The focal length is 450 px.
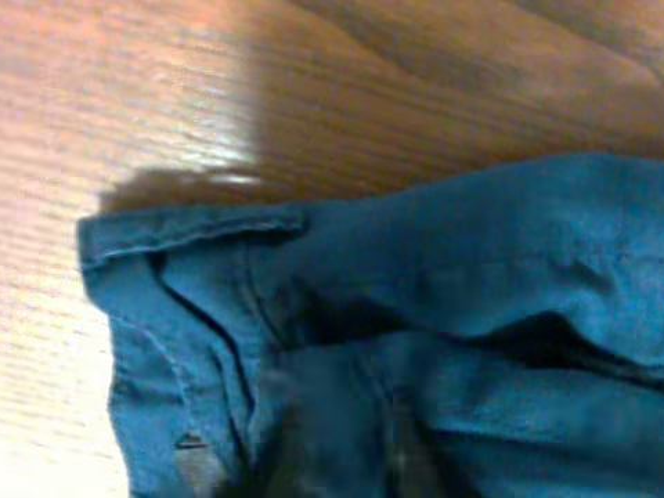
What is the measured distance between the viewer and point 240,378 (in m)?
0.12

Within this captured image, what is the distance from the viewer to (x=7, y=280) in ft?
0.39

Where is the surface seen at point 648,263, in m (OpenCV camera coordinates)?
(0.076, 0.003, 0.104)

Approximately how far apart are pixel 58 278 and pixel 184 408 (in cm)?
4.8

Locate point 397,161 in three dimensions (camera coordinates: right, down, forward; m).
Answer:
(0.015, -0.020, 0.104)

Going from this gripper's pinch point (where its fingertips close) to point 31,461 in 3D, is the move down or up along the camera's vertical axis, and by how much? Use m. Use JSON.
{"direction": "down", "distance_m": 0.032}

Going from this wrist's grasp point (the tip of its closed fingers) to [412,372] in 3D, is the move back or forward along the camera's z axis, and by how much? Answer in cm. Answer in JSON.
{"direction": "forward", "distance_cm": 1.9}

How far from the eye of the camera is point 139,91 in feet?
0.33

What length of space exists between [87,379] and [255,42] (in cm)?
10.3

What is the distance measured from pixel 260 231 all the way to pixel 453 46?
5.9cm

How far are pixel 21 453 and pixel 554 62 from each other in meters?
0.18

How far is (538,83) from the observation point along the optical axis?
9.6cm

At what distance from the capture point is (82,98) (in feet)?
0.34

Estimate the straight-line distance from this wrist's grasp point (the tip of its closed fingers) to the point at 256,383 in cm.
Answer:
3.2

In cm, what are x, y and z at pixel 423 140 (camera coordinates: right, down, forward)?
(2.1, -2.5, 10.2)

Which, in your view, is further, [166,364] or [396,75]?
[166,364]

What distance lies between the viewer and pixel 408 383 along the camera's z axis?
114mm

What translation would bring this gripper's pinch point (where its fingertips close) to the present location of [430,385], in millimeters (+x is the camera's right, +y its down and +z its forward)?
(22, 1, 19)

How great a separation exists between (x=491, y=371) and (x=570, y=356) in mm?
21

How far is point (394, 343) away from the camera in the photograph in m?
0.11

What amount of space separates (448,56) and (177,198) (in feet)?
0.23

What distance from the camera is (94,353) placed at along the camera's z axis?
127 millimetres

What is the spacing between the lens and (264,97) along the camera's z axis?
0.10 m
